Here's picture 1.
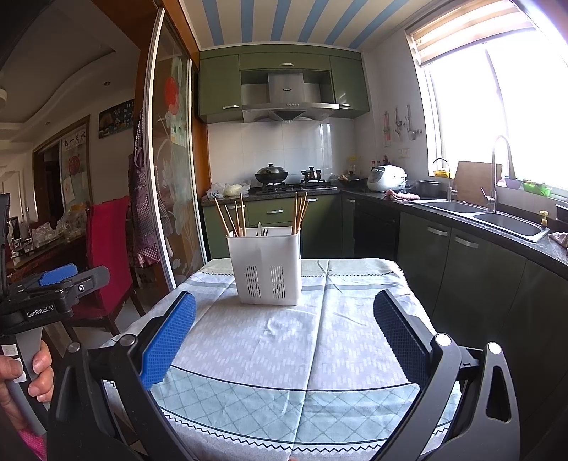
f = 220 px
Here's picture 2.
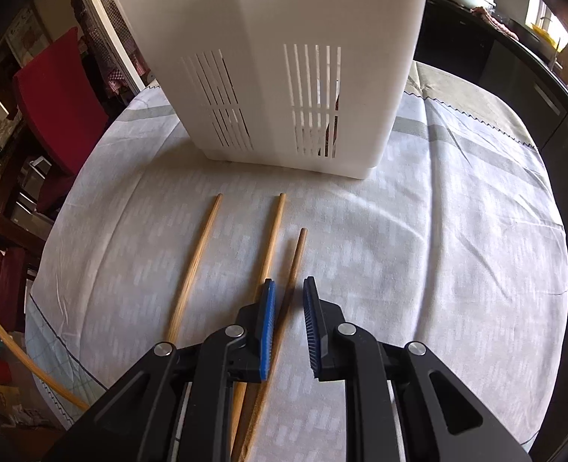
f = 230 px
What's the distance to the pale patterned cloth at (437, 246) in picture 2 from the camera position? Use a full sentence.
The range from the camera to the pale patterned cloth at (437, 246) in picture 2 is 0.13 m.
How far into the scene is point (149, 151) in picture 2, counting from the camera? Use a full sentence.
From the lens, point (149, 151) in picture 2 is about 0.20 m away.
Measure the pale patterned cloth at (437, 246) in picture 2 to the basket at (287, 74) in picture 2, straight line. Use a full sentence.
Measured point to point, the pale patterned cloth at (437, 246) in picture 2 and the basket at (287, 74) in picture 2 are 0.14 m apart.
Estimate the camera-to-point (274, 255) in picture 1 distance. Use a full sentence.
The camera is separated from point (274, 255) in picture 1 by 0.42 m.
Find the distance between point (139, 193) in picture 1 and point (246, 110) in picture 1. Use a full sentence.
The distance from point (139, 193) in picture 1 to point (246, 110) in picture 1 is 1.25 m.
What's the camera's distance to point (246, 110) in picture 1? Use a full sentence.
Point (246, 110) in picture 1 sits 1.78 m from the camera.
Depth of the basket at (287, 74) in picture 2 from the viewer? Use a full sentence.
Looking through the camera, the basket at (287, 74) in picture 2 is about 0.09 m away.
